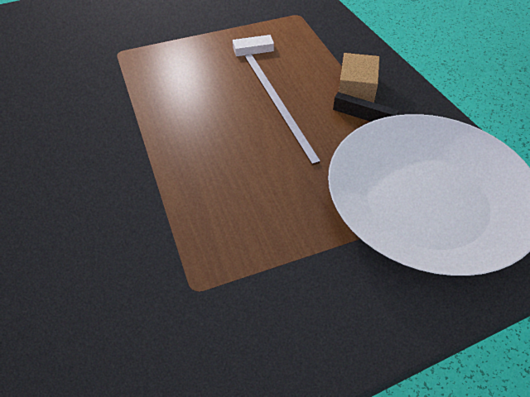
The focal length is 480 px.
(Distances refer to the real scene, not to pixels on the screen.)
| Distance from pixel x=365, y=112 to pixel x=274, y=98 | 144 millimetres |
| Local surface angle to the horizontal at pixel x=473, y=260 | 27° |
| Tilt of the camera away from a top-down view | 39° |
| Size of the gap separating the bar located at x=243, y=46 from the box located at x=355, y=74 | 131 millimetres |
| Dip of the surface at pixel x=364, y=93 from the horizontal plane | 90° |
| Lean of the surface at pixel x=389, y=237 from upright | 67° |
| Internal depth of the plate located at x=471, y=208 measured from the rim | 31 millimetres |
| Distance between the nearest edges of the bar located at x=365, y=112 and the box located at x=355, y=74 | 7 millimetres |
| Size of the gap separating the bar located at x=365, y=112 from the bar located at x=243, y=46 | 175 millimetres |
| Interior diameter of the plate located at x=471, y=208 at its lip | 261 millimetres |
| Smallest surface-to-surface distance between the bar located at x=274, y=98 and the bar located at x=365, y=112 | 68 millimetres |
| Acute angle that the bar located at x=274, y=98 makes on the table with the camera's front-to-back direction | 21° |
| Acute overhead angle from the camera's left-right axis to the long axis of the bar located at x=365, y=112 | 27° |
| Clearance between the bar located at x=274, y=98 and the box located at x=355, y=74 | 83 millimetres |
